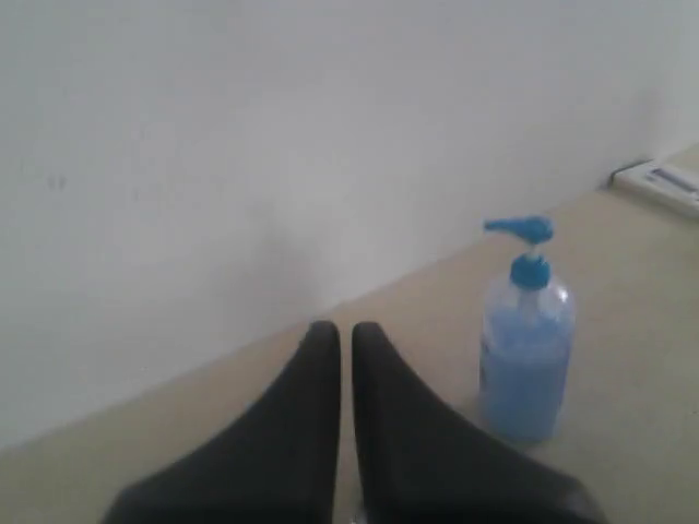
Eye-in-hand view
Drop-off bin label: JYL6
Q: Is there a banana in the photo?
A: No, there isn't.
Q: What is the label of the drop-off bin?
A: JYL6
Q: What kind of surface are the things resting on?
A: A plain tan, flat surface
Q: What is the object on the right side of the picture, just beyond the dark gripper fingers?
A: A clear pump bottle with blue liquid
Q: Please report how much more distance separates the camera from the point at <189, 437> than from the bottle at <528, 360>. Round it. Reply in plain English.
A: Estimated 19 cm.
